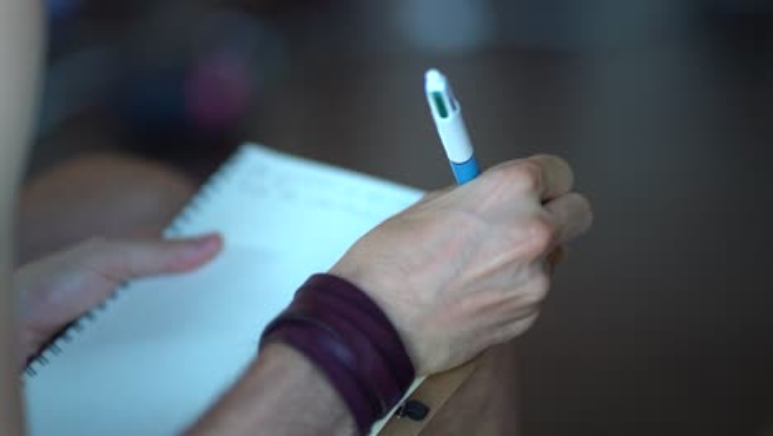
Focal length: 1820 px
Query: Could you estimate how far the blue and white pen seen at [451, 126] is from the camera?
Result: 912mm
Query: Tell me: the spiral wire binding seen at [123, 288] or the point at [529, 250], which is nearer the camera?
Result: the point at [529, 250]
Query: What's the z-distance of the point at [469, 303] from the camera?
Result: 934mm
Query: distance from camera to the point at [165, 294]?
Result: 1085mm
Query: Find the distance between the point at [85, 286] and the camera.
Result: 1067mm
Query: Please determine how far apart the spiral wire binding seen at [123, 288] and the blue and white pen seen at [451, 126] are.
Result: 274mm
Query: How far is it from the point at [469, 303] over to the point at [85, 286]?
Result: 257mm
